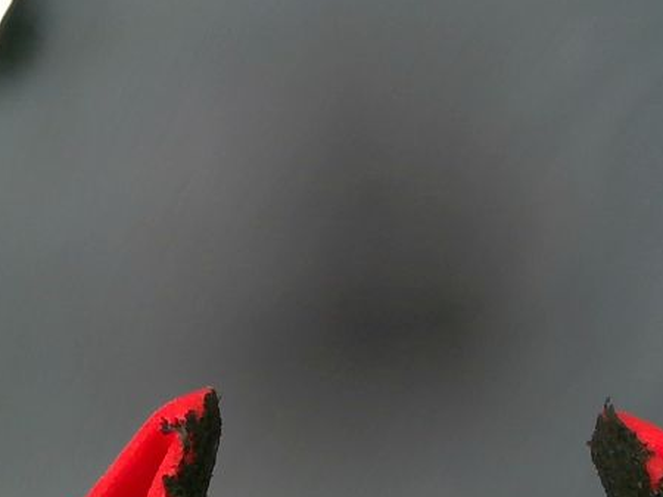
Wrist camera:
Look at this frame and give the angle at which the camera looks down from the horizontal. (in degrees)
75
